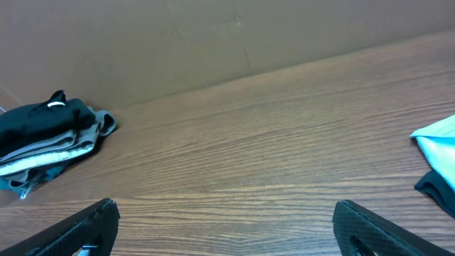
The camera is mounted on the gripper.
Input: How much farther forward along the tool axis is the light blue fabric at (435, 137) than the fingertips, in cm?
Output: In the gripper's forward direction, the gap from the tips to the light blue fabric at (435, 137) measures 17.4 cm.
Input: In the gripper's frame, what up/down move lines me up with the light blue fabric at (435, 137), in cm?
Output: For the arm to point straight at the light blue fabric at (435, 137), its up/down shift in the end effector's frame is 5.4 cm down.
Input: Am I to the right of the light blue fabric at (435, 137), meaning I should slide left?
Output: no
